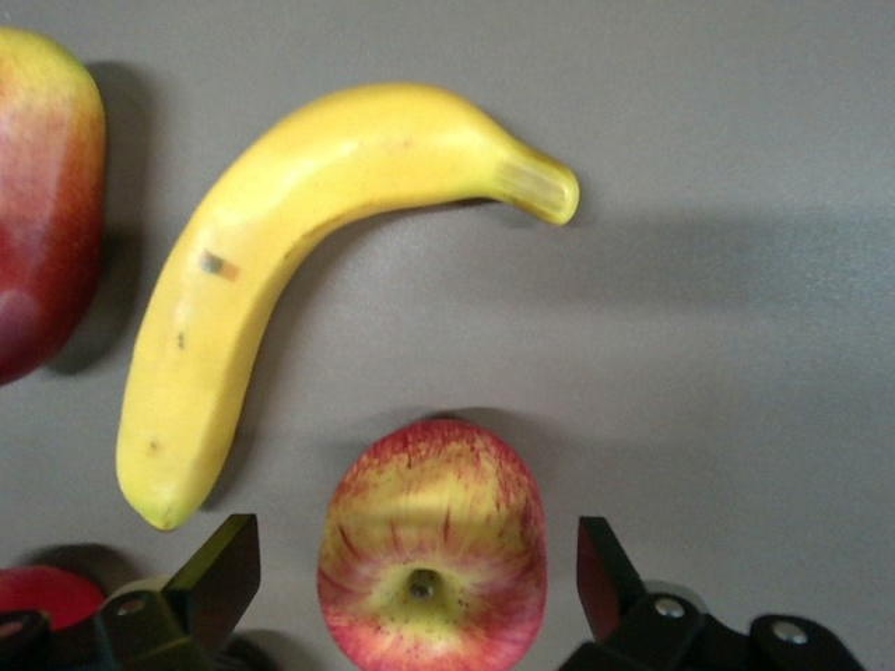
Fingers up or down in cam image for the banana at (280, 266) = up
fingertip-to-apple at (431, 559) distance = 1.0 in
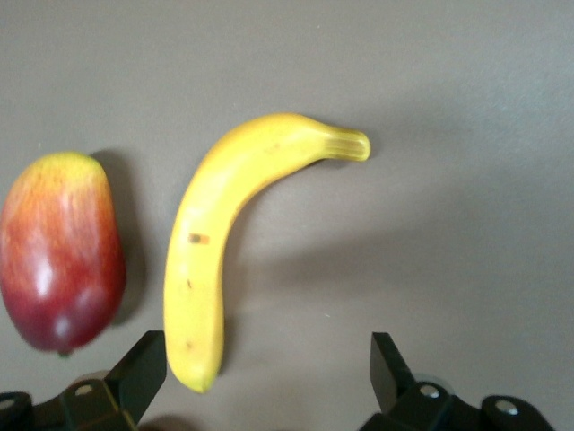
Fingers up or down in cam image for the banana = up
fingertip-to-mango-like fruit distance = 5.0 in
